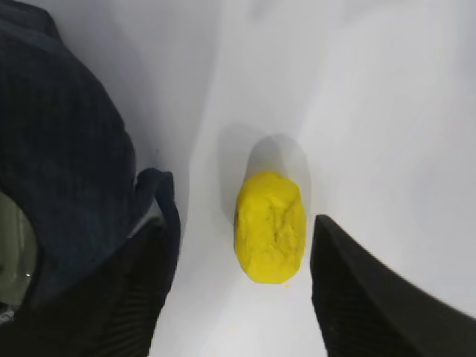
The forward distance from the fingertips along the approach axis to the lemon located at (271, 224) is 88 mm.
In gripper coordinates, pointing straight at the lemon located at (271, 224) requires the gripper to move down.
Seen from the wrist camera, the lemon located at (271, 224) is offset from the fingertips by 23 mm right.
